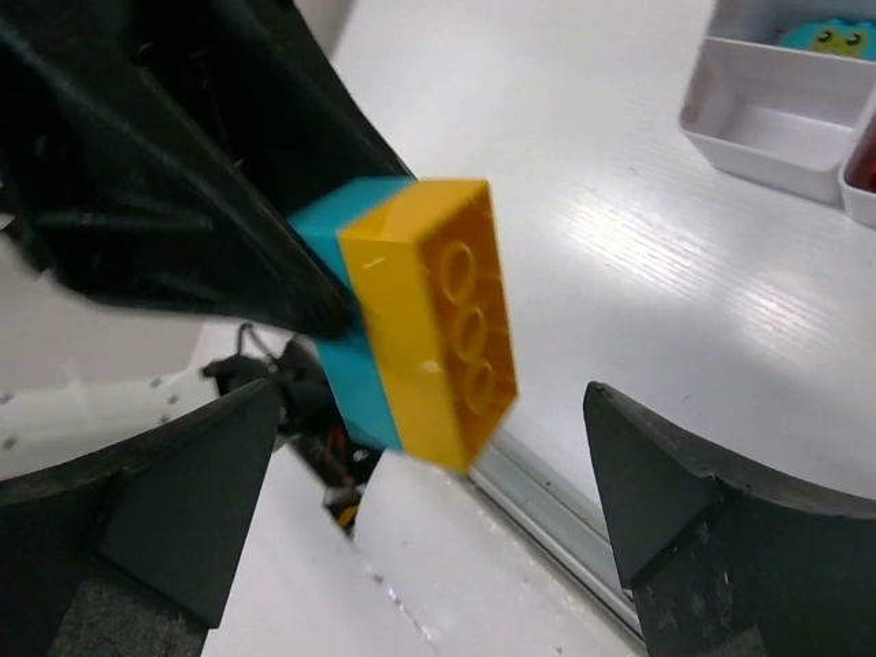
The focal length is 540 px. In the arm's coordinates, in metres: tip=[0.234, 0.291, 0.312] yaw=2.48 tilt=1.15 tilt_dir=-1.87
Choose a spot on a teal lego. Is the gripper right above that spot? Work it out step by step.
Teal lego: pixel (348, 359)
Spot straight below the gripper: (428, 393)
Error right in the image ≈ -0.002 m
Error up in the image ≈ 0.007 m
Image right, in the arm's axes = (cos(yaw), sin(yaw)) = (cos(2.48), sin(2.48)) = (-0.789, 0.614)
Image up, in the arm's axes = (-sin(yaw), cos(yaw)) = (-0.614, -0.789)
Move = error right × image right + error up × image up = -0.002 × (-0.789, 0.614) + 0.007 × (-0.614, -0.789) = (-0.003, -0.007) m
New position = tip + move = (0.234, 0.291) + (-0.003, -0.007) = (0.231, 0.284) m
Distance to move = √((-0.003)² + (-0.007)²) = 0.008 m
Lined up (within 0.02 m)? 0.008 < 0.02, so yes
